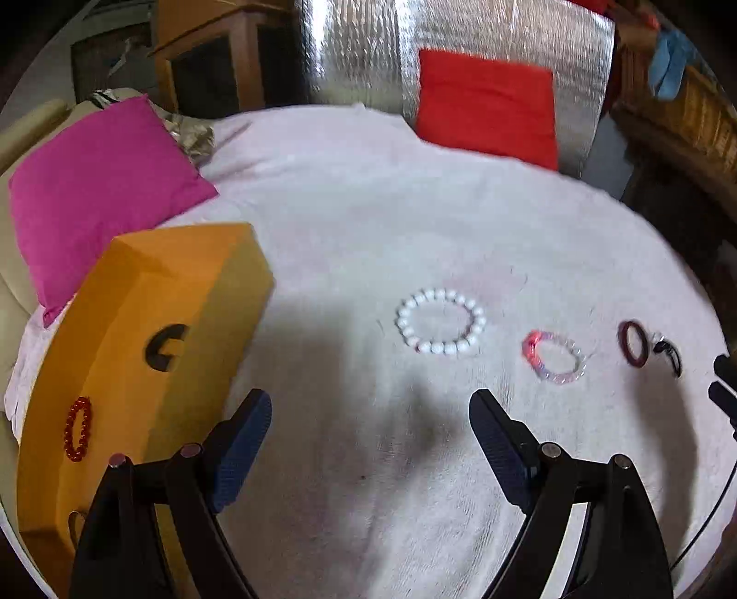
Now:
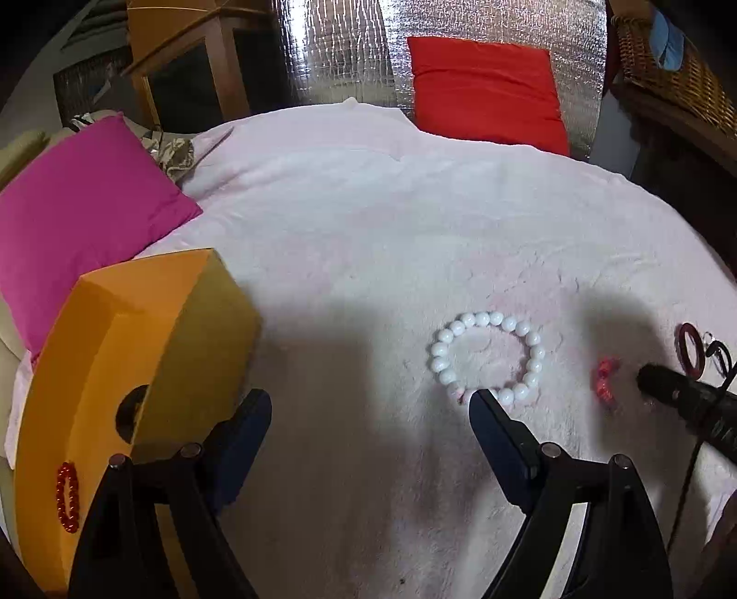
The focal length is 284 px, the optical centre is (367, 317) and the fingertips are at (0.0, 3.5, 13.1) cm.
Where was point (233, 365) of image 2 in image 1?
[249, 318]
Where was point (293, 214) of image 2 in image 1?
[299, 204]
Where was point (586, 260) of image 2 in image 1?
[541, 260]
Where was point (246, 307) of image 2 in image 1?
[264, 270]
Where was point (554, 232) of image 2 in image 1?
[517, 237]
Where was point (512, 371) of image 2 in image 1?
[459, 332]
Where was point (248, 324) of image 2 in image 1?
[264, 283]
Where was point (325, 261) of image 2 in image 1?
[324, 243]
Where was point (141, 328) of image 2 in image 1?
[162, 288]
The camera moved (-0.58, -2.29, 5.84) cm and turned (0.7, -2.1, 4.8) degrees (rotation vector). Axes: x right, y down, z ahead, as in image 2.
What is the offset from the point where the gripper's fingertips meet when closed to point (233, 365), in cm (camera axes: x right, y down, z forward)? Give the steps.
Match in image 1: (249, 318)
Lens distortion: too large to triangulate
Depth ≈ 14.6 cm
Right of the camera ≈ -7.6 cm
Down from the camera ≈ 2.7 cm
Offset = (right, down, depth) - fingertips = (-7.6, 2.7, 14.6) - (0.0, 3.5, 13.1) = (-7.6, -0.8, 1.5) cm
If I closed now, would that point be between the fingertips? no
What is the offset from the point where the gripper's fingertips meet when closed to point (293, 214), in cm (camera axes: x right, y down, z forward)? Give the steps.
Match in image 1: (299, 204)
Lens distortion: small
Without the rotation = (299, 204) rotated by (-0.7, 2.1, -4.8) degrees = (301, 215)
Shift in x = 301 - 293 = 8 px, too small to triangulate
Depth ≈ 28.9 cm
Right of the camera ≈ -8.1 cm
Down from the camera ≈ -11.2 cm
Offset = (right, down, depth) - fingertips = (-8.1, -11.2, 28.9) - (0.0, 3.5, 13.1) = (-8.1, -14.7, 15.8) cm
If I closed now, would that point be between the fingertips? no
